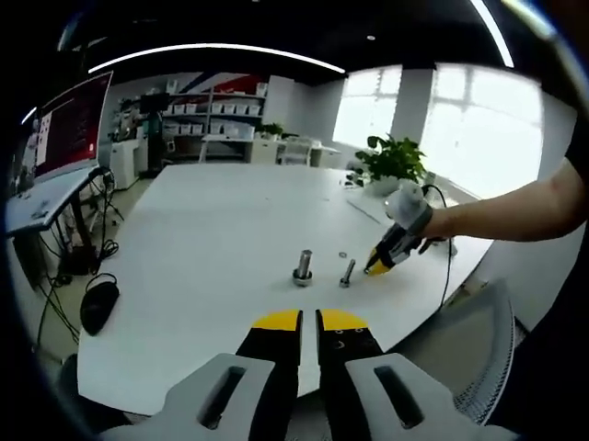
By my estimate, the surface at <394, 88> is 251.0cm from the camera.
By my estimate, the surface at <238, 171> is 95.5cm from the camera.
By my estimate, the surface at <210, 188> is 68.4cm from the camera.
By my estimate, the surface at <298, 145> is 293.9cm from the camera.
By my estimate, the surface at <248, 272> is 34.8cm from the camera.
By my estimate, the surface at <170, 288> is 26.4cm from the camera.
